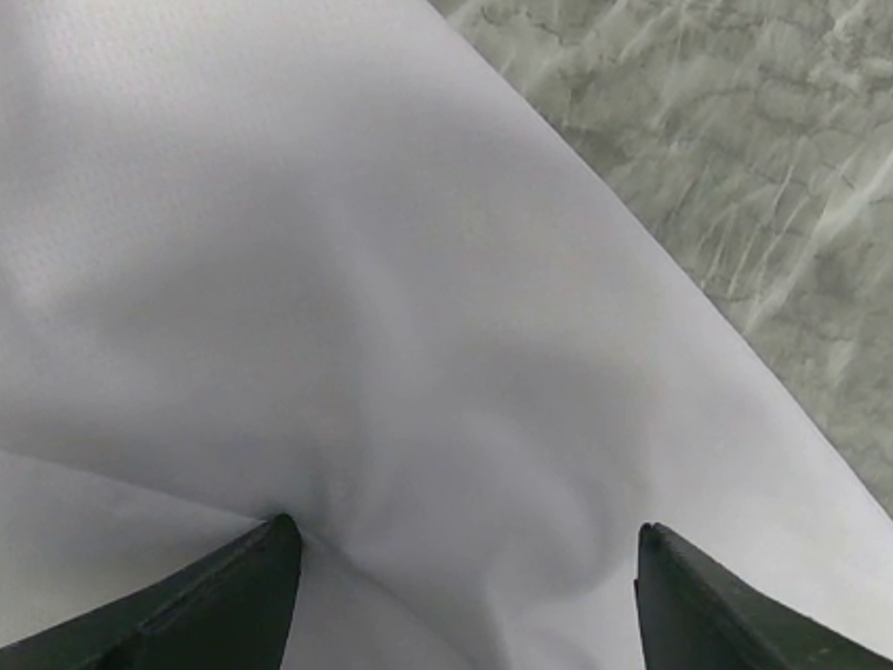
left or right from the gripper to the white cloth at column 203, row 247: Left.
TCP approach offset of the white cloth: 26 mm.
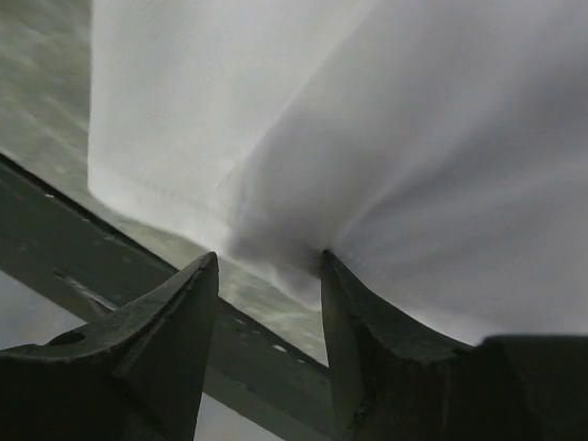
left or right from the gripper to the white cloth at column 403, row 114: Right.
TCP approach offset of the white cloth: 7 mm.
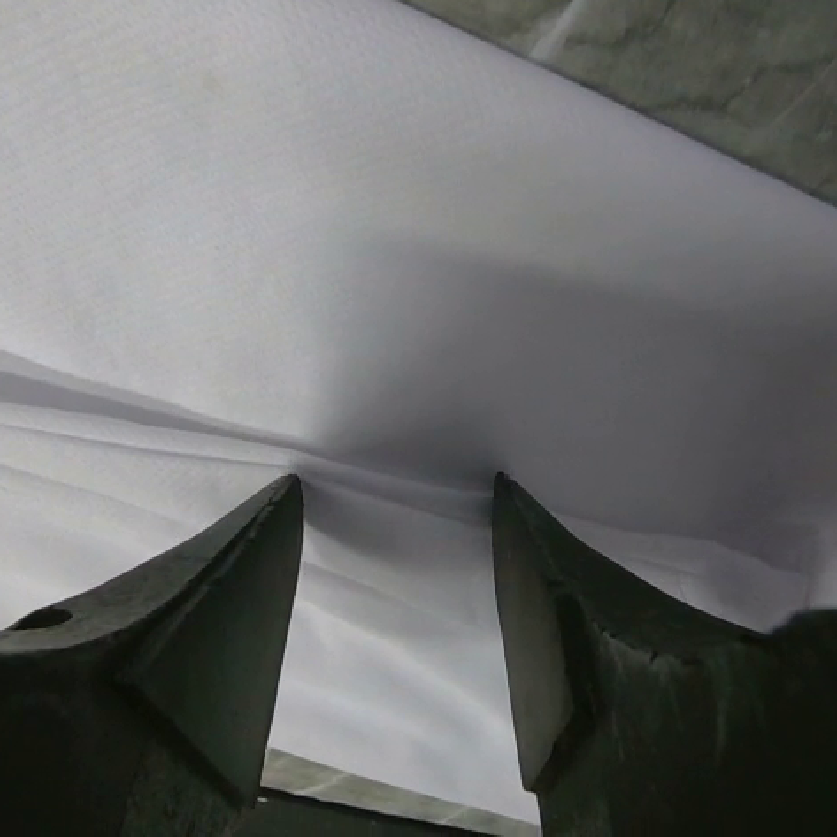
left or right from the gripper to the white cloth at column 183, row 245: Left.
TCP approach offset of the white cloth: 22 mm.
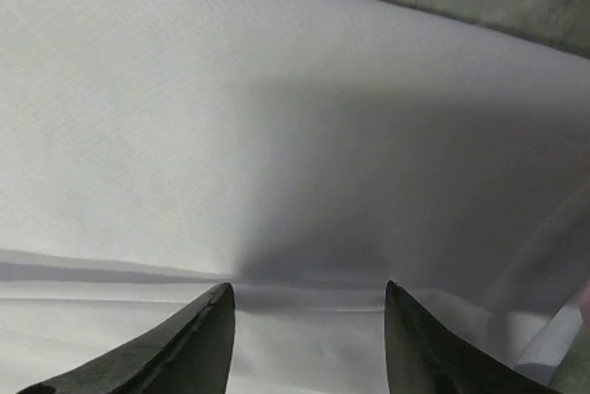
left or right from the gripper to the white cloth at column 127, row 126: Left.
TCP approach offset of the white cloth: 21 mm.
